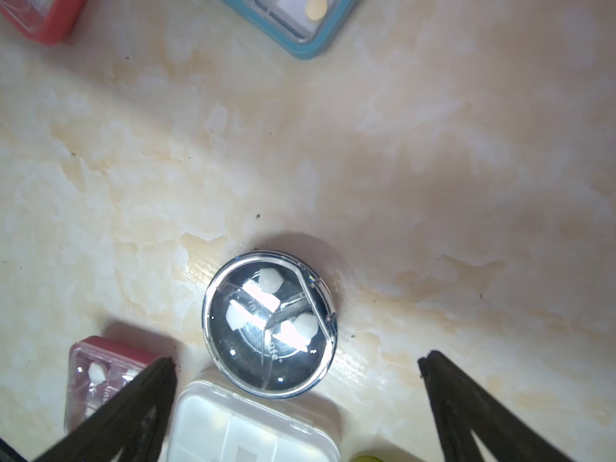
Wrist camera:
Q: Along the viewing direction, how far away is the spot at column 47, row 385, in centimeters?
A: Around 19.2cm.
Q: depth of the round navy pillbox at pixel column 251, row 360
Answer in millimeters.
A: Around 148mm.
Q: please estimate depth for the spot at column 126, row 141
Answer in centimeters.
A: Around 16.5cm.
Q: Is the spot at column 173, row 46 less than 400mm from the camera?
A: Yep.
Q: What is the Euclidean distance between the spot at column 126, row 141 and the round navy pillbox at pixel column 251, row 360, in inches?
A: Around 6.0in.
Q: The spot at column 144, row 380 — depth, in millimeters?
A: Around 80mm.
